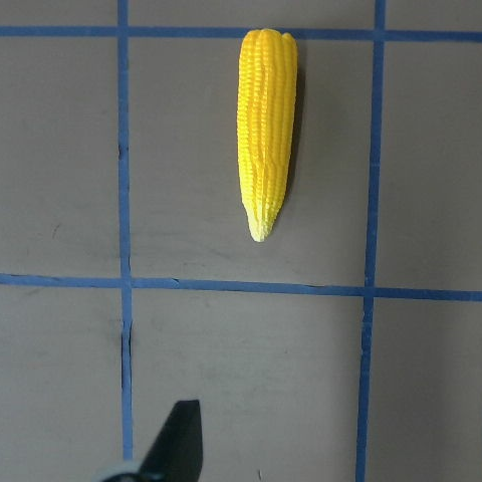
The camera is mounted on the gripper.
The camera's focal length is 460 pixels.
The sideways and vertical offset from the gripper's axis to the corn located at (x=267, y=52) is four centimetres left and nineteen centimetres up.
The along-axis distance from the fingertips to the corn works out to twenty-six centimetres.
